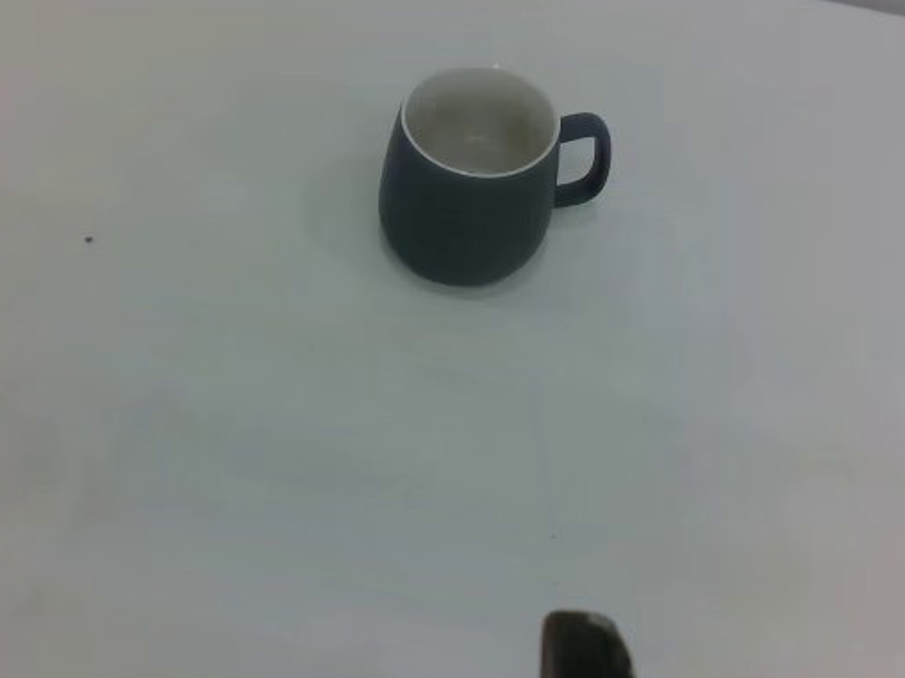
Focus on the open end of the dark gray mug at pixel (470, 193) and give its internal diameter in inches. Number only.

3

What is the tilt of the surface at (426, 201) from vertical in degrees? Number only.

4

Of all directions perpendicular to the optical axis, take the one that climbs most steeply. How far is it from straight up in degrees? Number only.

56

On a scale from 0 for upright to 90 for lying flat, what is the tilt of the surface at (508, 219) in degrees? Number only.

4

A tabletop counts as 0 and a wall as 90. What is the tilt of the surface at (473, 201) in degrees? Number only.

87

